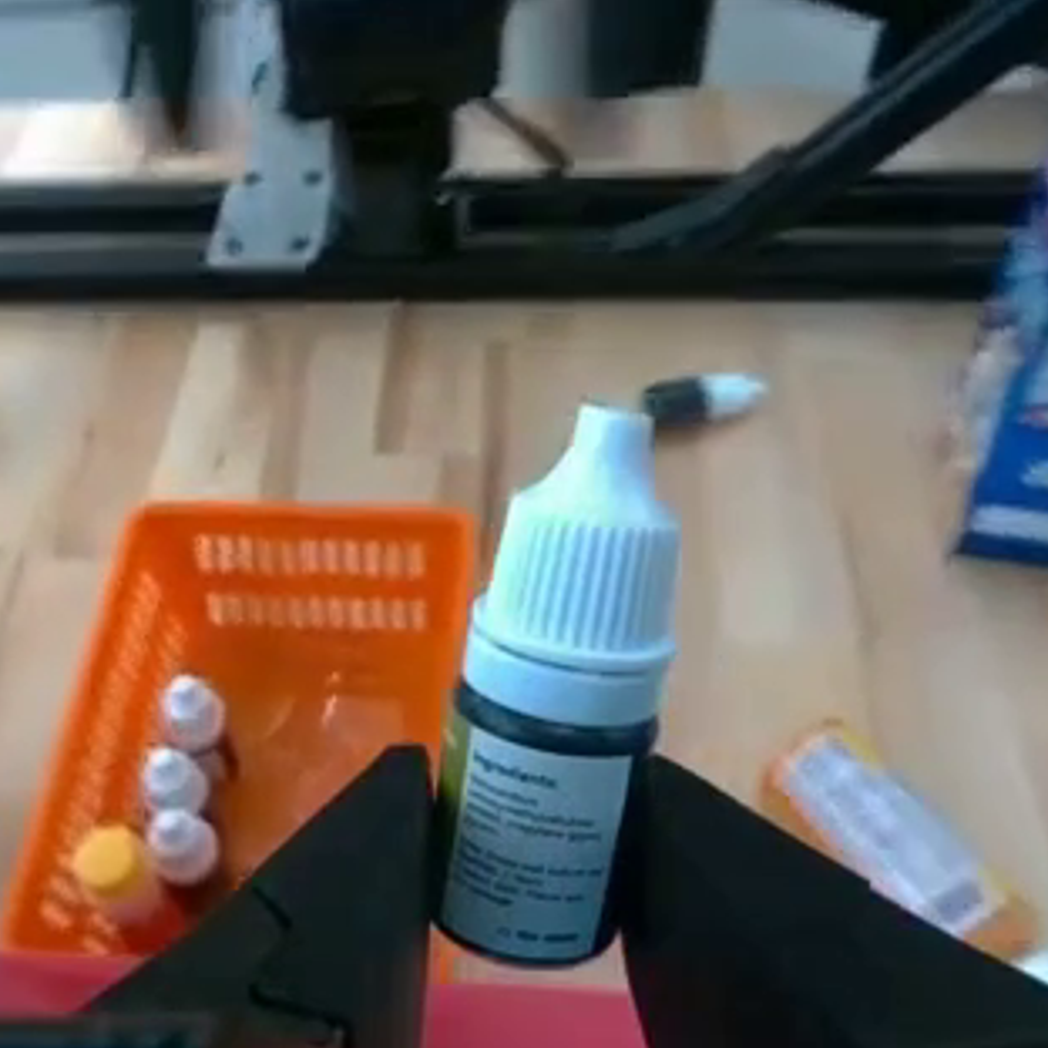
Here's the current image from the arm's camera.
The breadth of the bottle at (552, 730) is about 16 millimetres.
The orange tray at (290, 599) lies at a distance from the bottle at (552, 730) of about 288 millimetres.
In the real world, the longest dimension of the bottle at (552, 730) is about 48 millimetres.
